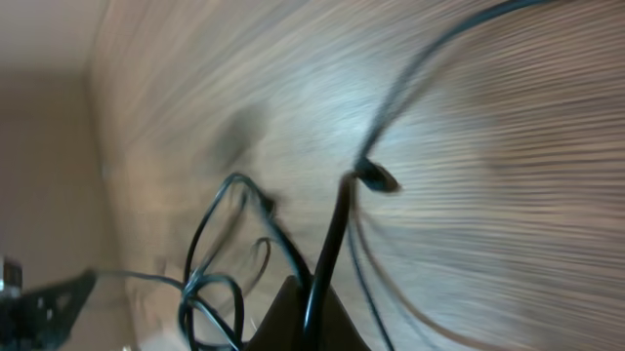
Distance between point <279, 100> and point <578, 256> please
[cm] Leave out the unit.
20.4

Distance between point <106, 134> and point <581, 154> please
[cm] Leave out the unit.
86.2

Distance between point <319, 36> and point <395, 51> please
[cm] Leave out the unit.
6.0

